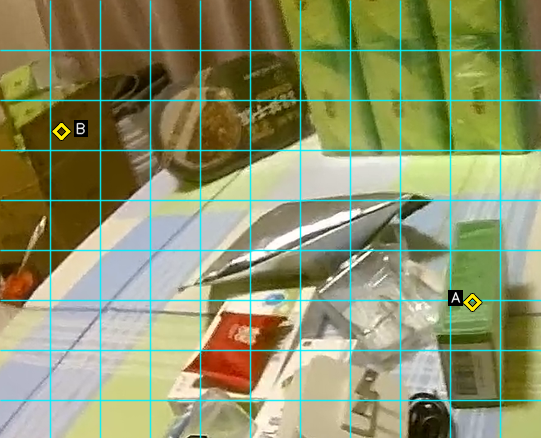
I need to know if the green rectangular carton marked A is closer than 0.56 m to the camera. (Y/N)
Y.
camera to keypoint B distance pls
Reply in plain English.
From the viewpoint of this photo, keypoint B is 1.4 m away.
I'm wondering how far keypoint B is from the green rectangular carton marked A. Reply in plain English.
The green rectangular carton marked A and keypoint B sit about 1.2 m from each other.
